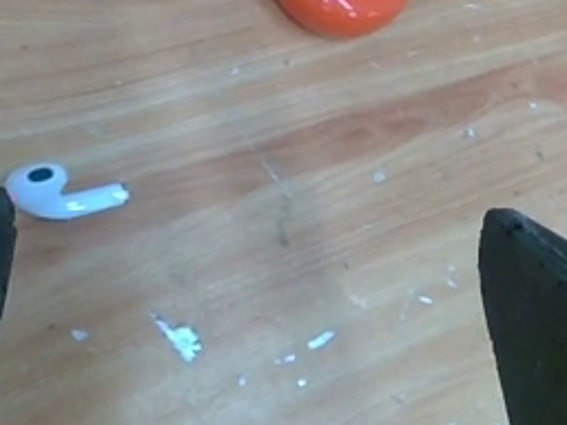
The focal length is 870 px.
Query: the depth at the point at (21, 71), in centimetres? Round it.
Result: Somewhere near 23 cm.
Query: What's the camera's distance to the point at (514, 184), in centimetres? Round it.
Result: Its depth is about 30 cm.
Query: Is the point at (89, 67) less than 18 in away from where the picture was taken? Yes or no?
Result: Yes.
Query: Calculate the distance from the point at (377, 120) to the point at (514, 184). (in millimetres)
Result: ~55 mm
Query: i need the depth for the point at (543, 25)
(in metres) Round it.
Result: Estimated at 0.31 m.
